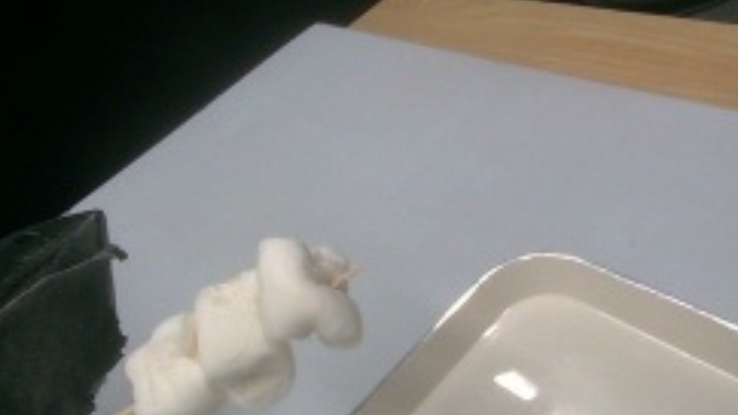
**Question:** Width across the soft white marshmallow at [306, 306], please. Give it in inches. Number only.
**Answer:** 0.7

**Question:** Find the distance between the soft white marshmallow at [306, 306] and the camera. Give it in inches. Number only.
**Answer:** 5.2

